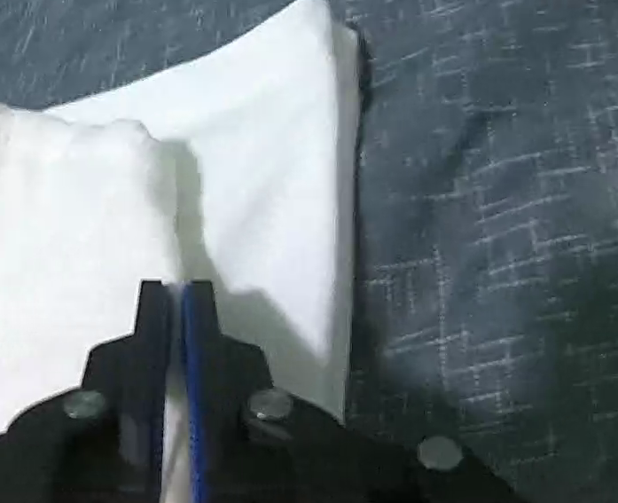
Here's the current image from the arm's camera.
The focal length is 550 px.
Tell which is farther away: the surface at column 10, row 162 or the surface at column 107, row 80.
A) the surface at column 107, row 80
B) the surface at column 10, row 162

A

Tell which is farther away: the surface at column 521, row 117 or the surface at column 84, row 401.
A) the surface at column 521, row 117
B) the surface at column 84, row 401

A

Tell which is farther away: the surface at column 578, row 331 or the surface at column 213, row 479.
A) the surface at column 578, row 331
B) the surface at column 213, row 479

A

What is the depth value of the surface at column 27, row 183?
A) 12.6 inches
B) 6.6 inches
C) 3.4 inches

B

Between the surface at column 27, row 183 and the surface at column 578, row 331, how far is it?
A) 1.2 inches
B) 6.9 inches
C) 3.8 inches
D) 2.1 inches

B

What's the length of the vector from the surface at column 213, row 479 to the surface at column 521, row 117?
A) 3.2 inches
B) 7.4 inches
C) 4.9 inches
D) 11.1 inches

C

